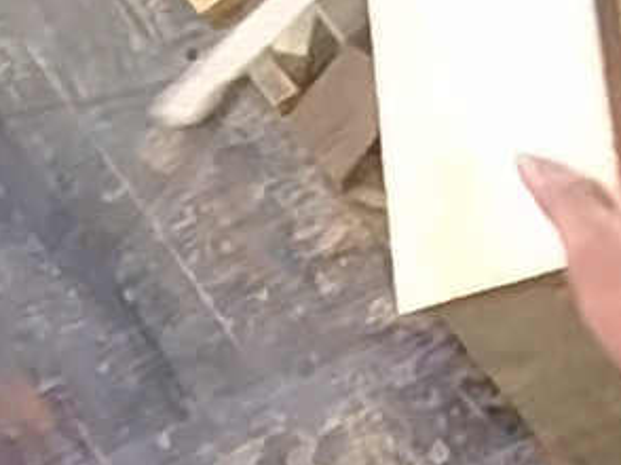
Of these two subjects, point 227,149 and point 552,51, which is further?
point 227,149

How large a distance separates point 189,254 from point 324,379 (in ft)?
0.311

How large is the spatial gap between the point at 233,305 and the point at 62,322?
87 mm

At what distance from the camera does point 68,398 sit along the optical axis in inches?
26.77

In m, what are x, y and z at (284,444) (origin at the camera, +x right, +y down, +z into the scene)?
(-0.013, 0.103, 0.671)

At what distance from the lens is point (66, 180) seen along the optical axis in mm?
723

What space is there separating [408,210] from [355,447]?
0.118m

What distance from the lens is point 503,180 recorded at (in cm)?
63.7

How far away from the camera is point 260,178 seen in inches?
28.54

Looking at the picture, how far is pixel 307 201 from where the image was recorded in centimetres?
72.2

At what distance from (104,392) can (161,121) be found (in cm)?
15.1

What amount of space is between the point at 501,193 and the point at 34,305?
0.242m

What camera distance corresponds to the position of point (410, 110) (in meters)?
0.691

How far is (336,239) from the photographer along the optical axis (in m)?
0.709

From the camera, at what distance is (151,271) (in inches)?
27.68

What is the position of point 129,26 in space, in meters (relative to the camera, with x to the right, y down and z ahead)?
(-0.101, -0.116, 0.762)

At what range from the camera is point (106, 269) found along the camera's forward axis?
70.3cm

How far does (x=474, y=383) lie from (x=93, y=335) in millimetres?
190

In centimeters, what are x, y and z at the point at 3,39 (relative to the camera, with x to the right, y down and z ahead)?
(-17.3, -10.9, 75.8)
